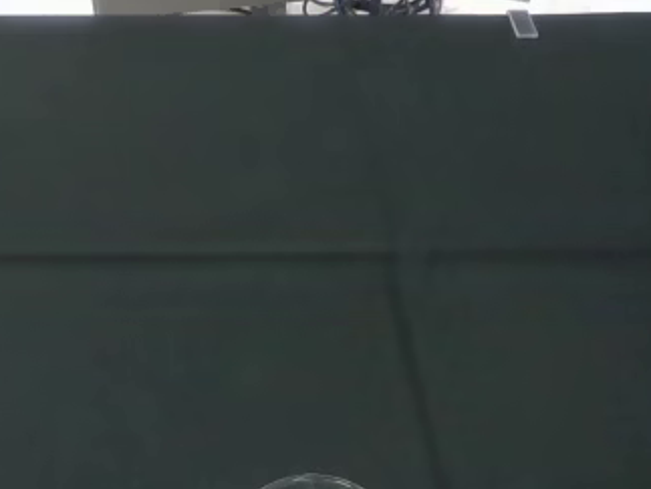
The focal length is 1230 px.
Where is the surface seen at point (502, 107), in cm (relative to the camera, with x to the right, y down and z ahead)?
(13.6, -10.5, 97.4)

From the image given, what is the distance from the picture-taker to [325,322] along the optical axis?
0.756 m

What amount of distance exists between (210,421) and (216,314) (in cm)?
9.1

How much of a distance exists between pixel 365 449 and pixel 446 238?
0.679 feet

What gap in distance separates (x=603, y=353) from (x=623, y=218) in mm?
144

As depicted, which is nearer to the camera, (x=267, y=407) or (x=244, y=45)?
(x=267, y=407)

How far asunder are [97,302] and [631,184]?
39.3 cm

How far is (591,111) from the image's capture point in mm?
977

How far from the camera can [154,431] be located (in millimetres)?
671

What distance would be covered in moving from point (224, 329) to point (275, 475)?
4.76 inches

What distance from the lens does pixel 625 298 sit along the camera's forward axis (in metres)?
0.797

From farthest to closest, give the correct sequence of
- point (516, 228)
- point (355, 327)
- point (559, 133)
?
point (559, 133) → point (516, 228) → point (355, 327)

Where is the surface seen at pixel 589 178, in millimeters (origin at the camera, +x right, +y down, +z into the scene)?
(187, -47, 904)

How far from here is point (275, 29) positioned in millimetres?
1051

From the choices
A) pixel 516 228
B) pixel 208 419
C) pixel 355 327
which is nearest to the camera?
pixel 208 419

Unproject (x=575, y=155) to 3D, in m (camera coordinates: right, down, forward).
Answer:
(0.182, -0.064, 0.927)

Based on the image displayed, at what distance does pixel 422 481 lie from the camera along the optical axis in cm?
65.9

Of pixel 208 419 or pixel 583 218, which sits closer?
pixel 208 419

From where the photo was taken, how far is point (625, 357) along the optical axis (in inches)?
29.64

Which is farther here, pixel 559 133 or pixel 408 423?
pixel 559 133

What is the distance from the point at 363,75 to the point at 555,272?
26.9cm

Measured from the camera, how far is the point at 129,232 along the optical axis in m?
0.814

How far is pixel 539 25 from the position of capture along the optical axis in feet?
3.555
